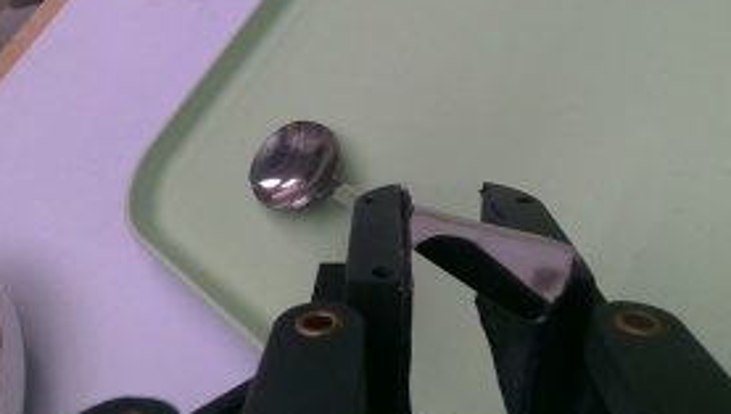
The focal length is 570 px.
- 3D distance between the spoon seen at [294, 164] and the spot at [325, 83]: 46 millimetres
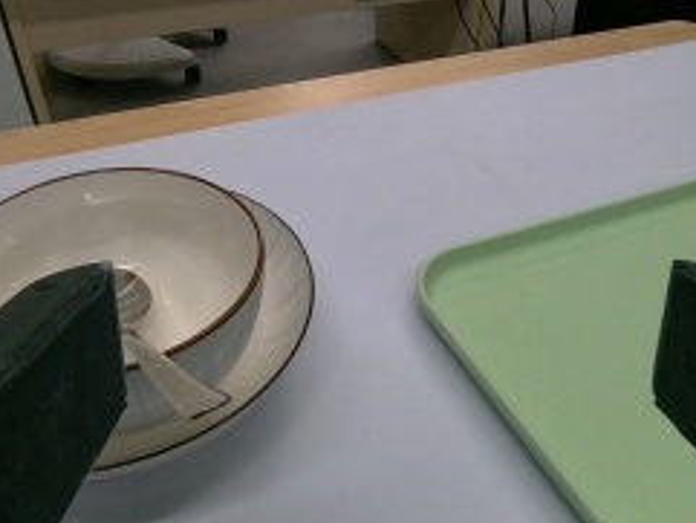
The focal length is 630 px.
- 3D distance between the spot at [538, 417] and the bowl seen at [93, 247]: 197 millimetres
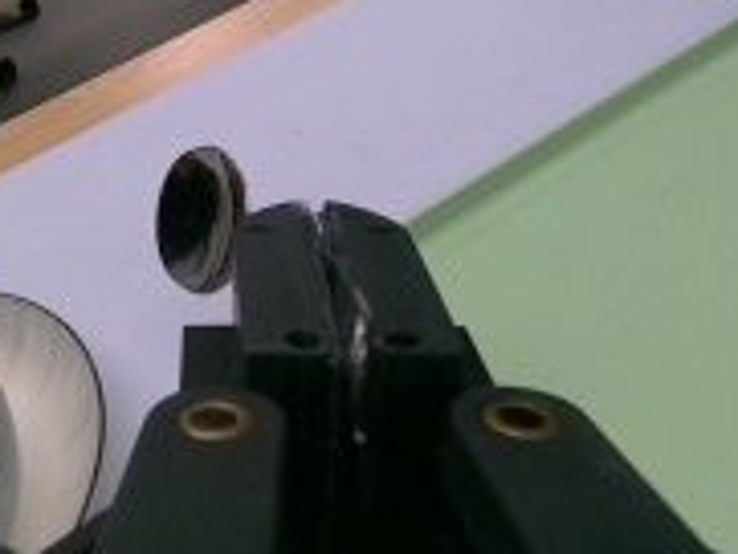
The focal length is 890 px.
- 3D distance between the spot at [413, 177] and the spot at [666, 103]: 111 millimetres
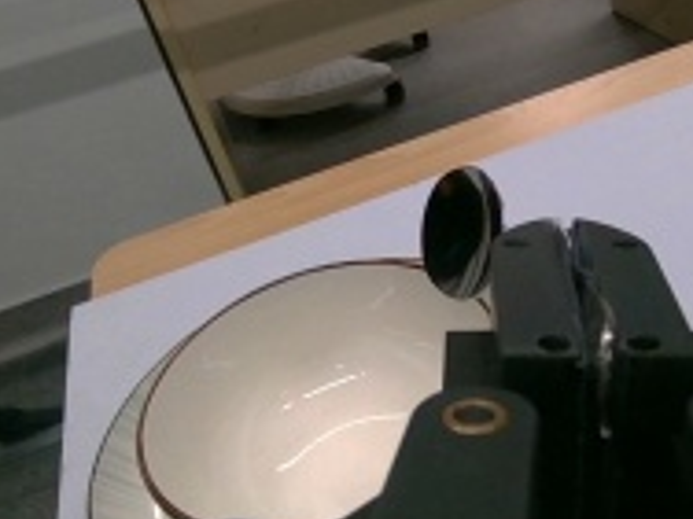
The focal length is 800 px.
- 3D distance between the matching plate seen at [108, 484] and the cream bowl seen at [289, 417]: 69 millimetres
